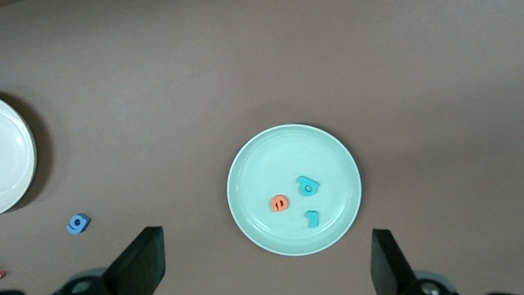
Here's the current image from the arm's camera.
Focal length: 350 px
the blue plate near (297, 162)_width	19.8 centimetres
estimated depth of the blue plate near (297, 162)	54.0 centimetres
